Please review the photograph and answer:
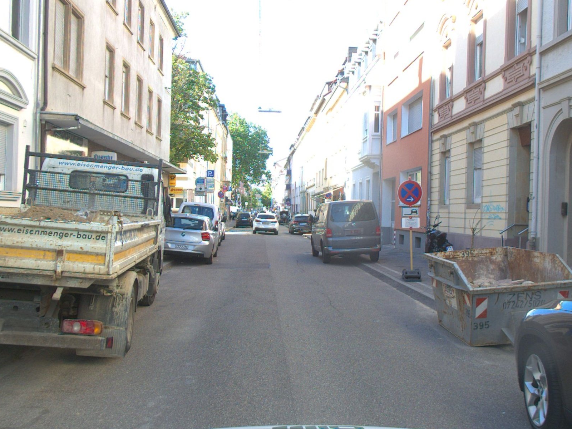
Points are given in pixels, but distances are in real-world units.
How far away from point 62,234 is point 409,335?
4799 mm

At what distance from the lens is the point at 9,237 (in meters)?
4.68

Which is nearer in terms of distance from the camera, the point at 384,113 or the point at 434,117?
the point at 434,117

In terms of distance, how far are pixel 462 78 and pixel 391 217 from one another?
11265 millimetres

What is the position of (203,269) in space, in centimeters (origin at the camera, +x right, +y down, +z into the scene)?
(-233, 147, 1628)

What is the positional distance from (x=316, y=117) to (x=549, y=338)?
6026 cm

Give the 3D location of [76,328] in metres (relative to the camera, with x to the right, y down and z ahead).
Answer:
(-1.84, 0.95, 5.09)

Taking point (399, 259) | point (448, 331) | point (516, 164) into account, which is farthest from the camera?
point (399, 259)

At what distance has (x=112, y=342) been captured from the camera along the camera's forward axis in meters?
5.15

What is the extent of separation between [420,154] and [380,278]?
845 cm

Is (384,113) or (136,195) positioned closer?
(136,195)

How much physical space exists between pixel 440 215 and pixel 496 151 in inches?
181

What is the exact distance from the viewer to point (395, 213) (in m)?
28.4

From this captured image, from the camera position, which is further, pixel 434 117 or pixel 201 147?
pixel 201 147

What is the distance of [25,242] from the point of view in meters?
4.67

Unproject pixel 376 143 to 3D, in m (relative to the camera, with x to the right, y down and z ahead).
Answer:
(4.56, -3.43, 29.12)

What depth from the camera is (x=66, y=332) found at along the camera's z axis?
5.12 m

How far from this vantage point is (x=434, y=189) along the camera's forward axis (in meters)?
20.5

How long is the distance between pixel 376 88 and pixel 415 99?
5721mm

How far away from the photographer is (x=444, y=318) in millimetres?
8727

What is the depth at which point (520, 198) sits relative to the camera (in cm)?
1423

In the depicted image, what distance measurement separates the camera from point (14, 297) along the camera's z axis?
18.7 feet

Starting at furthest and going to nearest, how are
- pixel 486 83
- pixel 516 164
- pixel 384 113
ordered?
pixel 384 113
pixel 486 83
pixel 516 164
